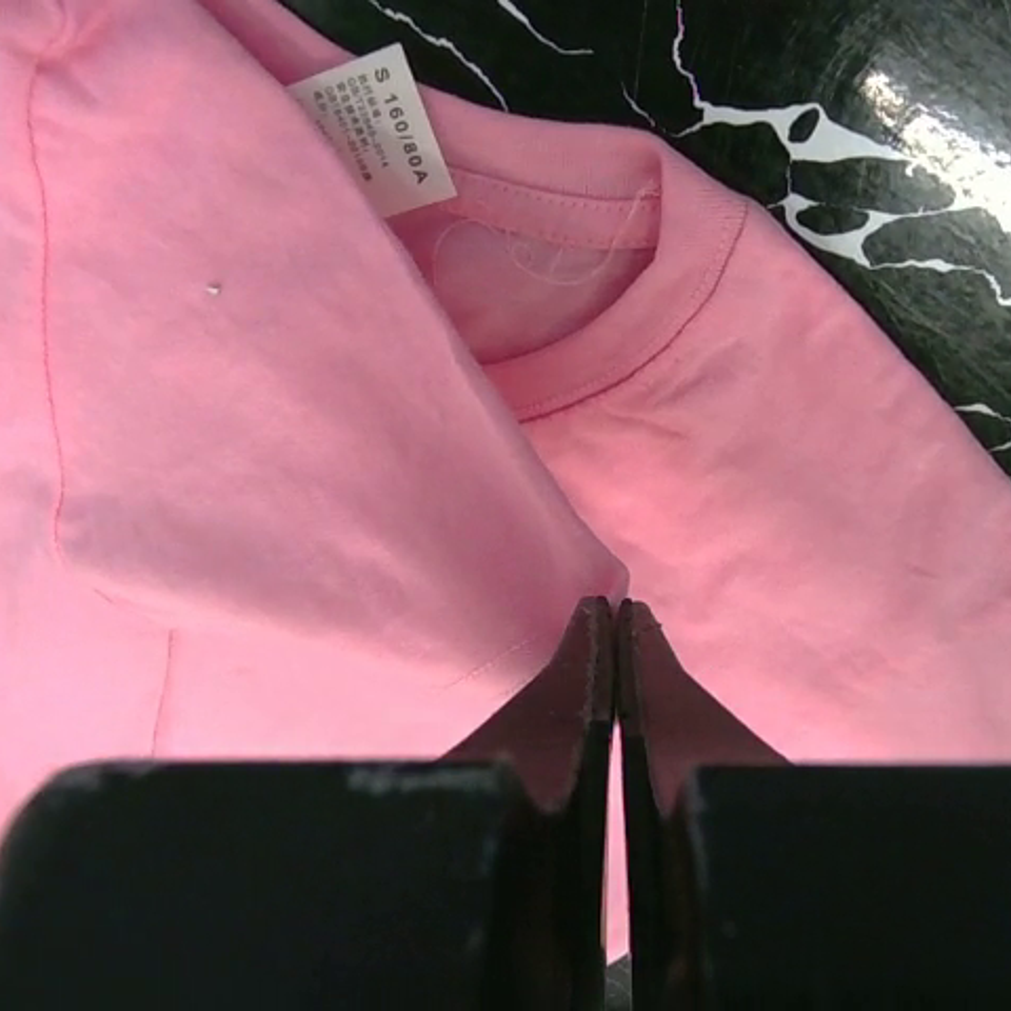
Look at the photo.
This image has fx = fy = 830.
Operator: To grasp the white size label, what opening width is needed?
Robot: about 2.1 cm
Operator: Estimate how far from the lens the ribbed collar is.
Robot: about 18.4 cm
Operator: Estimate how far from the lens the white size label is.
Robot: about 17.2 cm
